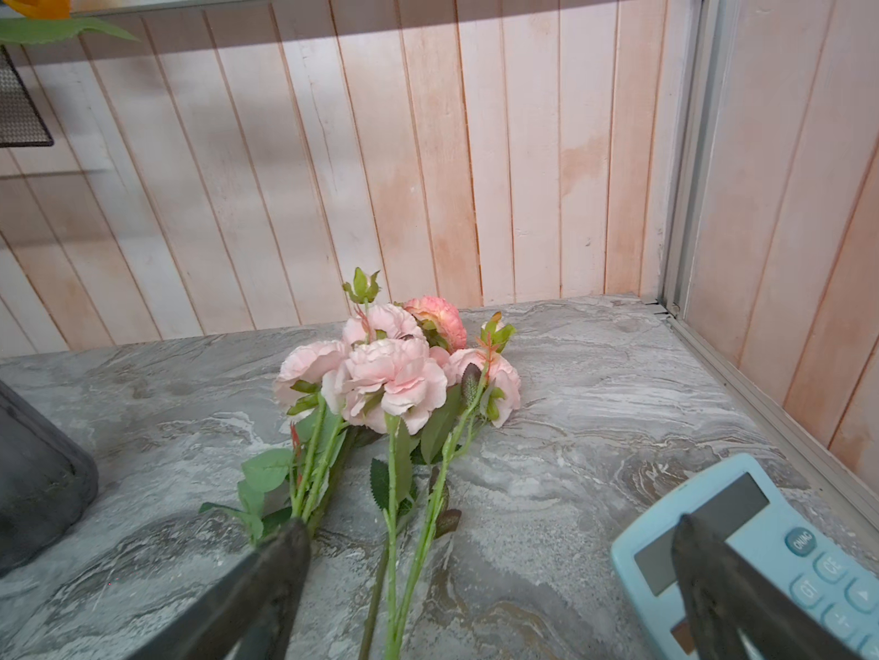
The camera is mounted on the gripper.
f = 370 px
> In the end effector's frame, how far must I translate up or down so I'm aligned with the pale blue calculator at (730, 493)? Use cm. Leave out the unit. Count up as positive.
-9.4
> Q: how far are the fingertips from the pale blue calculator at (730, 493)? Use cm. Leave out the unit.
19.3
